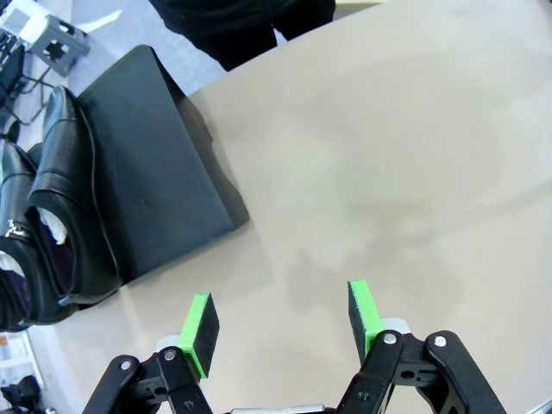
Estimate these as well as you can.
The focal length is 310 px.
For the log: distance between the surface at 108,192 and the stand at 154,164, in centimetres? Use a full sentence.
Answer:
The distance separating the surface at 108,192 and the stand at 154,164 is roughly 7.8 centimetres.
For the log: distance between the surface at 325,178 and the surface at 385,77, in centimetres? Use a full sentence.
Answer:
The distance separating the surface at 325,178 and the surface at 385,77 is roughly 15.3 centimetres.
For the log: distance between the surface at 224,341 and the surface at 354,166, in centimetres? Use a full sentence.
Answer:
The distance separating the surface at 224,341 and the surface at 354,166 is roughly 26.9 centimetres.
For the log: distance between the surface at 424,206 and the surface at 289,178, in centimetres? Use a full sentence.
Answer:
The distance separating the surface at 424,206 and the surface at 289,178 is roughly 16.1 centimetres.
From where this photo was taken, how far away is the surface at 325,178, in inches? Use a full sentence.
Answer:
The camera is separated from the surface at 325,178 by 14.2 inches.
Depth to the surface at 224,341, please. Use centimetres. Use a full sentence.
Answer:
In this image, the depth of the surface at 224,341 is roughly 37.1 centimetres.
